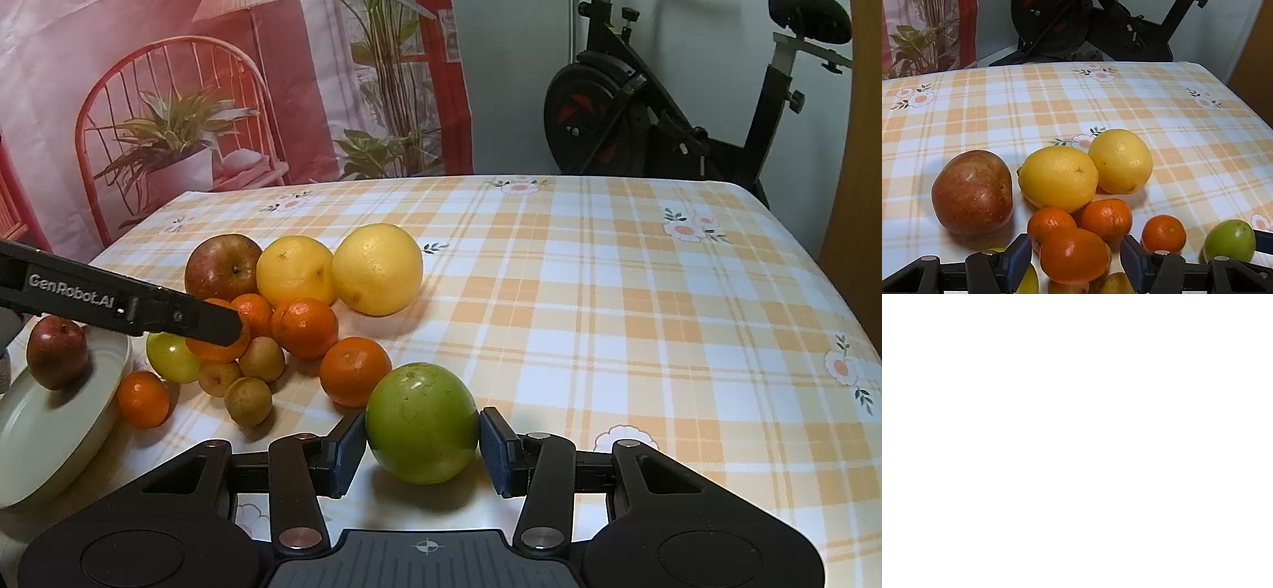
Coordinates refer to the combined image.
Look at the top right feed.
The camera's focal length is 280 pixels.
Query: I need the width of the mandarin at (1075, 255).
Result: 44 mm
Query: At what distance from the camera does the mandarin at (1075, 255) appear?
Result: 155 mm
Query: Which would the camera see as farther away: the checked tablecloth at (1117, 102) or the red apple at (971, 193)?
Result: The checked tablecloth
